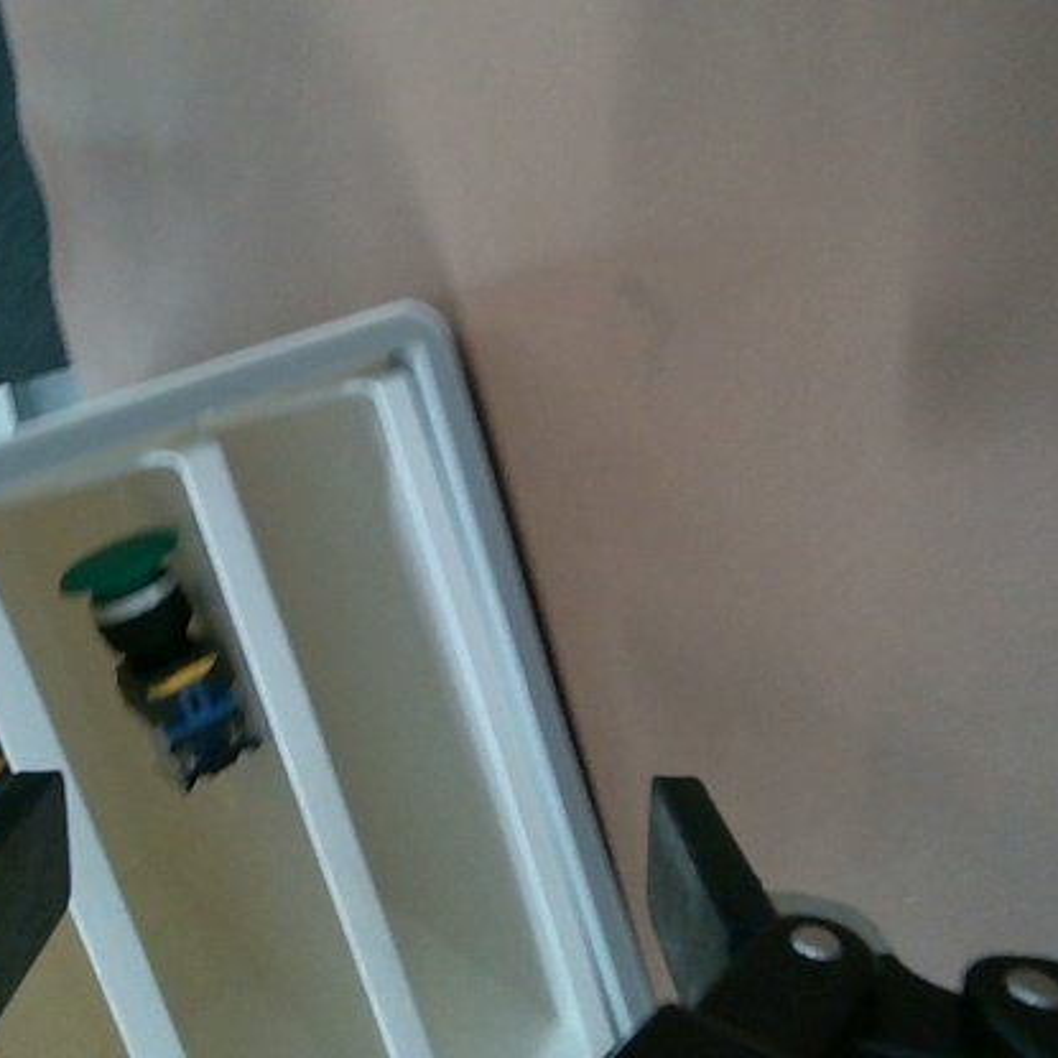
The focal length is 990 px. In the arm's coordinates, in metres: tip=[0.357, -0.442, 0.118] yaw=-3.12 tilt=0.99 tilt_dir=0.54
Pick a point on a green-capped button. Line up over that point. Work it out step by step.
Green-capped button: pixel (159, 638)
Where the gripper would land: (805, 556)
Offset right in the image ≈ -0.148 m
Offset up in the image ≈ -0.066 m
Image right, in the arm's axes = (cos(yaw), sin(yaw)) = (cos(-3.12), sin(-3.12)) = (-1.000, -0.022)
Image up, in the arm's axes = (-sin(yaw), cos(yaw)) = (0.022, -1.000)
Move = offset right × image right + offset up × image up = -0.148 × (-1.000, -0.022) + (-0.066) × (0.022, -1.000) = (0.147, 0.069) m
Goal = tip + move = (0.357, -0.442) + (0.147, 0.069) = (0.504, -0.373) m
Distance to move = √(0.147² + 0.069²) = 0.162 m
Lined up before moving (within 0.02 m)? 0.162 ≥ 0.02, so no
